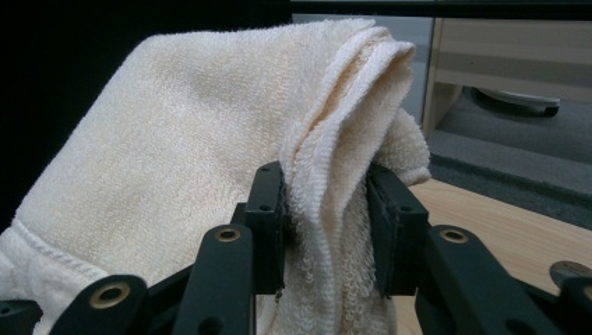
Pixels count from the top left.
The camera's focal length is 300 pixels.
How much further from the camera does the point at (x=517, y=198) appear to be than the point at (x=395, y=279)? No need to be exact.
112 cm behind.

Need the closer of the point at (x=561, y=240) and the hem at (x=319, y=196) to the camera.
The hem at (x=319, y=196) sits closer.

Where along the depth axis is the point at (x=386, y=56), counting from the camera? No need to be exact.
The depth is 8 cm.

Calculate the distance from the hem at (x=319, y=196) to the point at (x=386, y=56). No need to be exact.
4 cm

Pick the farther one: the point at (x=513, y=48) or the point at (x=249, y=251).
I think the point at (x=513, y=48).

